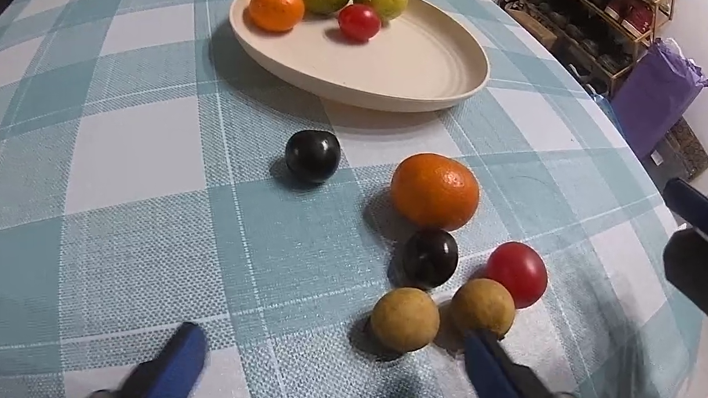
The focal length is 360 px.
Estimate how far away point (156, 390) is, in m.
0.074
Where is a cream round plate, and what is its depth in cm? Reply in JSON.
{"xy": [422, 62], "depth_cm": 25.4}
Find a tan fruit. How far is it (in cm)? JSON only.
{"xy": [406, 319], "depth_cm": 12.4}
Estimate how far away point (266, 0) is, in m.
0.215
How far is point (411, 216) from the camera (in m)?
0.156
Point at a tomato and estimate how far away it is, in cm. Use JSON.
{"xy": [516, 266], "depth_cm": 14.4}
